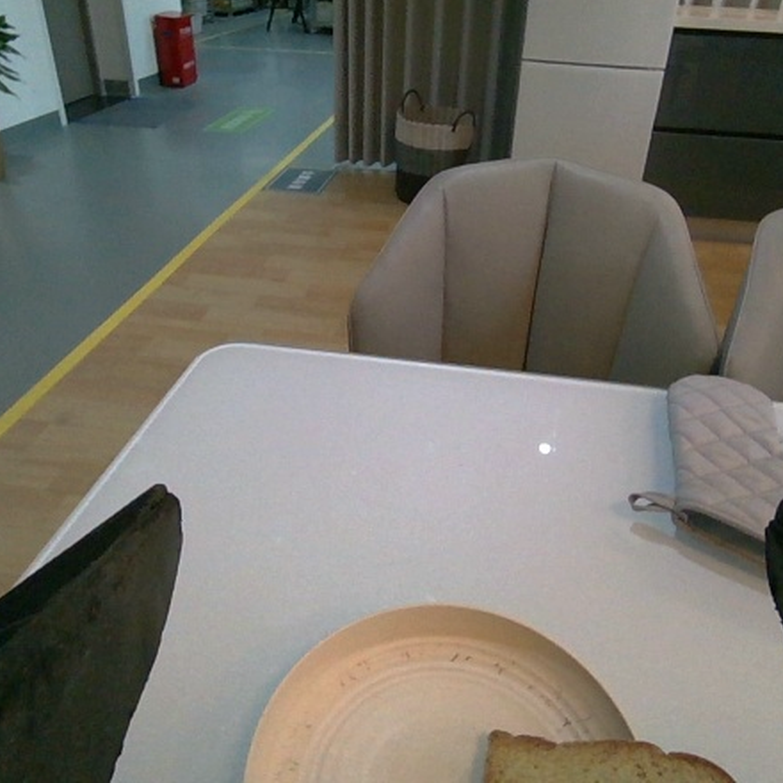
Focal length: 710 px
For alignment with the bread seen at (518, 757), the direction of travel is right.
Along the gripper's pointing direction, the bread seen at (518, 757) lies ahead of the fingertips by 6.5 inches.
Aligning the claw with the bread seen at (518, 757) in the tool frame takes 2.3 inches to the right and 13.1 inches down.
